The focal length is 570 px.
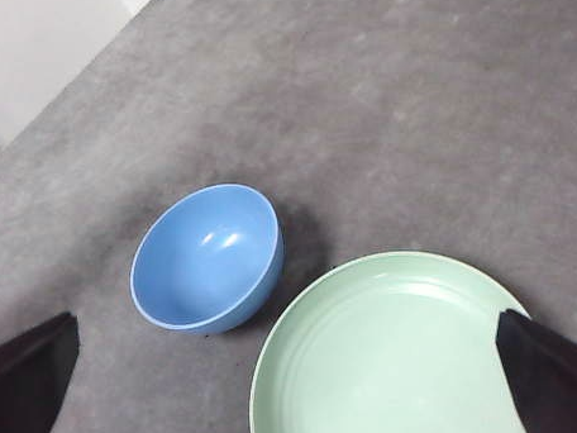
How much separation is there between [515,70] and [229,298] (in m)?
0.329

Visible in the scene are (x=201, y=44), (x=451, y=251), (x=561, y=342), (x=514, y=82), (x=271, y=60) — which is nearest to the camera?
(x=561, y=342)

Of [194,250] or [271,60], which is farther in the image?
[271,60]

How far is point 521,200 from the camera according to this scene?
44.3cm

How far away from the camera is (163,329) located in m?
0.507

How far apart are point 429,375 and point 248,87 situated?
39.8 cm

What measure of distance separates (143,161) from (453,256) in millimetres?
378

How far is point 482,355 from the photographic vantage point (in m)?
0.389

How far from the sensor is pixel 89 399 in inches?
19.49

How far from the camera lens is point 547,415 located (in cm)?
10.4

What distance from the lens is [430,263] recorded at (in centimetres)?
41.9

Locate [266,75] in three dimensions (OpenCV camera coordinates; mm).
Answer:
(-26, -166, 663)

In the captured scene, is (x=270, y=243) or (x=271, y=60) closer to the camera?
(x=270, y=243)

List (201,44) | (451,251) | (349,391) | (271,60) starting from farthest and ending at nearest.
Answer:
(201,44)
(271,60)
(451,251)
(349,391)

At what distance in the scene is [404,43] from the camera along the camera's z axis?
59.9 cm

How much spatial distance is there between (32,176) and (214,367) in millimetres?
412

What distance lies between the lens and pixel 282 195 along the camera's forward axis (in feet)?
1.788

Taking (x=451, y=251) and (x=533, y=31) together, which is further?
(x=533, y=31)

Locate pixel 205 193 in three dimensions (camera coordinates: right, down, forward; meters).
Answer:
(-0.074, -0.021, 0.509)

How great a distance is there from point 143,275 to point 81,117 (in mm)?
371

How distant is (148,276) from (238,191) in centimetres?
10.5

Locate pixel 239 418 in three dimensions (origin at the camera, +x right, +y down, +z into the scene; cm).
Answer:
(-3.6, 15.0, 43.2)

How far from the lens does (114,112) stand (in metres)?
0.741
